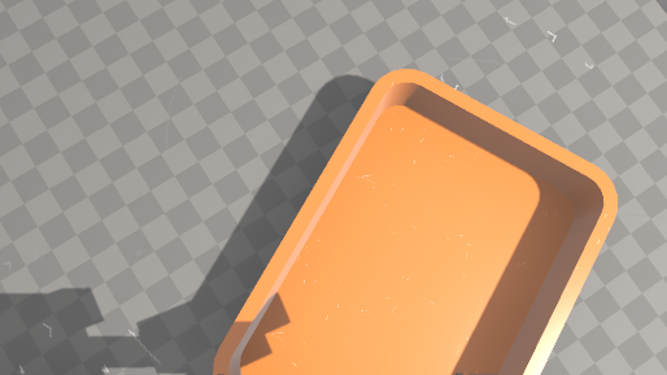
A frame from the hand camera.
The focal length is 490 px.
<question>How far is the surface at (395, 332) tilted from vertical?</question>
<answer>90 deg.</answer>
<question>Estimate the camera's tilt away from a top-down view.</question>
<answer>14 deg.</answer>
